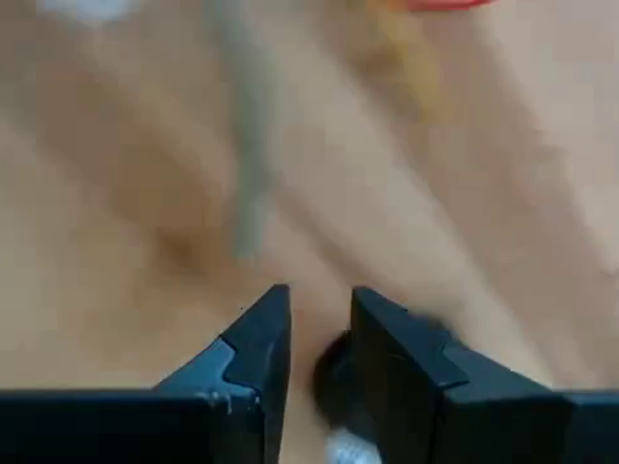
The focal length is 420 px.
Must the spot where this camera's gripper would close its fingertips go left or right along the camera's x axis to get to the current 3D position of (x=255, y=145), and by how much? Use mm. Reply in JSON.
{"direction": "left", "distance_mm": 21}

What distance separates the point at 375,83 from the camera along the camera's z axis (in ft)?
0.43

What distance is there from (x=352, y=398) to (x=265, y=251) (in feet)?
0.20

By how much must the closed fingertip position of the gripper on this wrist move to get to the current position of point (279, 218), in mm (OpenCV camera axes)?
(-14, -24, 31)

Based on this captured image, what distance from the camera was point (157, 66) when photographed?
0.12 metres

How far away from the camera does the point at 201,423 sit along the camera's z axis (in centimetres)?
3.3

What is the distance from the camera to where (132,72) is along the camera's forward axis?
11.6 cm

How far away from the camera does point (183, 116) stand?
0.12m

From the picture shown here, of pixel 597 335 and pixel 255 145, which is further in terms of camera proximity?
pixel 597 335

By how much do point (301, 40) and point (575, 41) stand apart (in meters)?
0.09

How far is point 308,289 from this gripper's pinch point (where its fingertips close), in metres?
0.04

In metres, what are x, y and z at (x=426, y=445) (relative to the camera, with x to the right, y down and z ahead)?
(0.018, 0.033, 0.064)

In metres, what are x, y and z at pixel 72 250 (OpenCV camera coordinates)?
(-0.076, 0.006, 0.130)

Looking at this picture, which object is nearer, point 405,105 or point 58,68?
point 58,68

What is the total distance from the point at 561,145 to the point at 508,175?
2.1 centimetres

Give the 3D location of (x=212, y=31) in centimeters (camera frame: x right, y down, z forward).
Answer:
(-2.8, -5.7, 11.7)

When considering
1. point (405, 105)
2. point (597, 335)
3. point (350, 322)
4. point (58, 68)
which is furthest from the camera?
point (597, 335)

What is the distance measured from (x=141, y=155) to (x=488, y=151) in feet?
0.38

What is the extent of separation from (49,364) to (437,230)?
0.482ft

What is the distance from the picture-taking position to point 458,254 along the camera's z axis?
0.527 ft

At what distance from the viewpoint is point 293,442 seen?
0.18 metres

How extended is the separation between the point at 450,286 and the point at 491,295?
0.064ft

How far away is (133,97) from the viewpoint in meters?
0.12

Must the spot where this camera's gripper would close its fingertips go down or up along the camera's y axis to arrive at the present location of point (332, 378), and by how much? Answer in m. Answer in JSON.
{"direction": "down", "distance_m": 0.036}

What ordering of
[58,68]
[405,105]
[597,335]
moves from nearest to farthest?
[58,68]
[405,105]
[597,335]

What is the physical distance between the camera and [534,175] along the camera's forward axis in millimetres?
155
